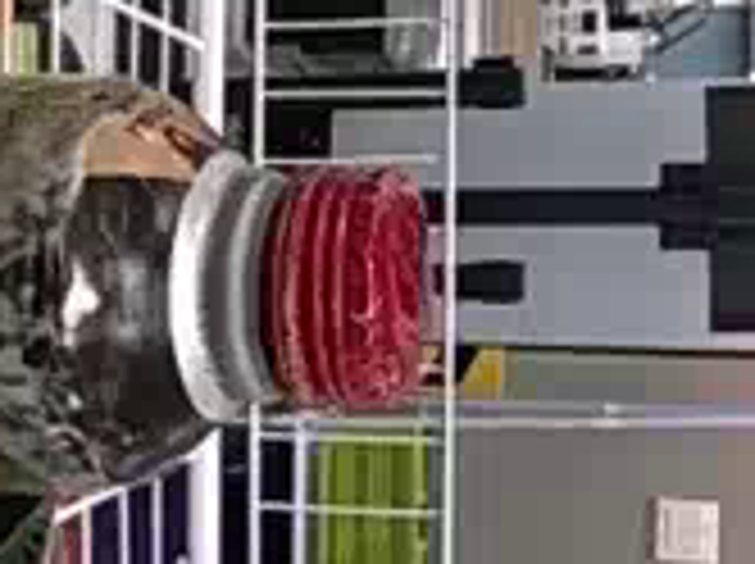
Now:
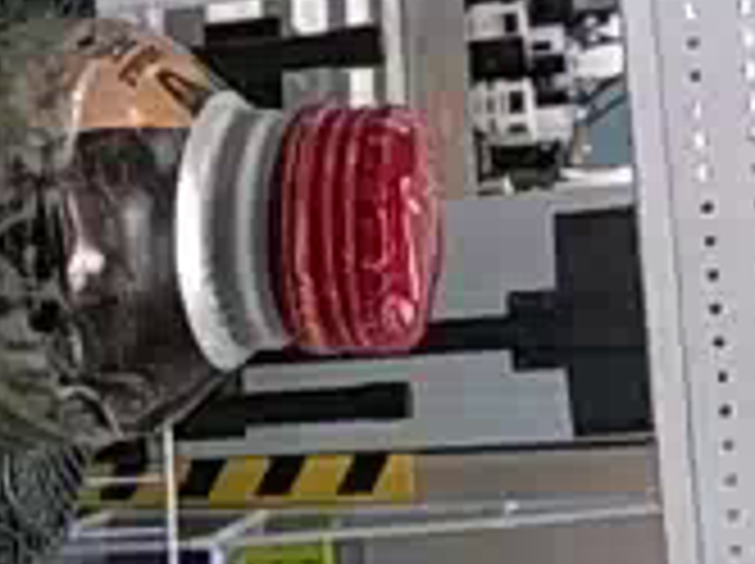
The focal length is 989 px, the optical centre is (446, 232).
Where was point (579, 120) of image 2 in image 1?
[650, 46]
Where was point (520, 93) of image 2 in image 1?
[593, 13]
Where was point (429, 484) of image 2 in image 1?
[519, 381]
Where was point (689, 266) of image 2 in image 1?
out of view
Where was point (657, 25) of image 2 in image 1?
out of view
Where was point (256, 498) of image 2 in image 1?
hidden
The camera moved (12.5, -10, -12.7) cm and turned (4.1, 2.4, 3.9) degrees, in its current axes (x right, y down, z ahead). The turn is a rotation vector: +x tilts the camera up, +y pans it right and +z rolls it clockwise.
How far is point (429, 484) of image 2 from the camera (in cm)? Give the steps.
Match in image 1: (519, 381)
Lens distortion: small
Without the rotation = (519, 381) rotated by (-4.1, -2.4, -3.9) degrees = (491, 450)
Shift in x = 491 - 429 = 62 px
Pixels from centre = 491 - 446 = 45 px
Depth = (focal length * move right - pixels from centre * move ahead) / shift = (989 * 12.5 - 45 * (-12.7)) / 62 = (12362.5 - (-571.5)) / 62 = 12934 / 62 = 208.6 cm
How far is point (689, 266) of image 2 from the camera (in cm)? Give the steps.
Match in image 1: out of view, so can't triangulate
Estimated depth ≈ 46.5 cm
